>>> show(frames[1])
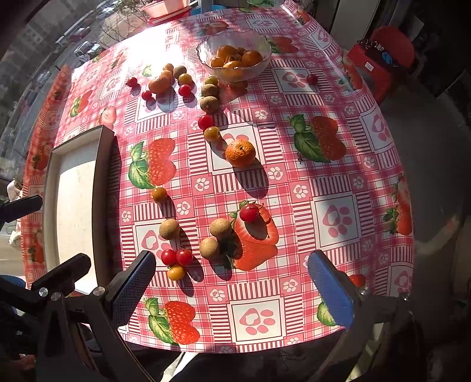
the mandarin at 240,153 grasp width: 1.5 inches
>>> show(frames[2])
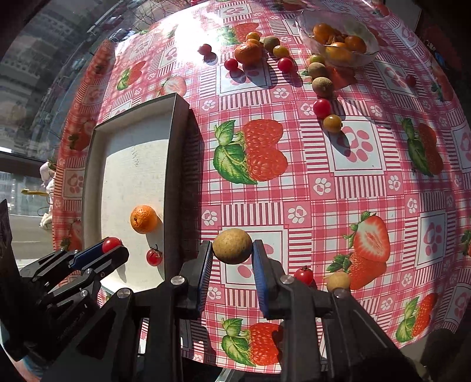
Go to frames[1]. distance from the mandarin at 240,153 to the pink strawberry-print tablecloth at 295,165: 3.1 inches
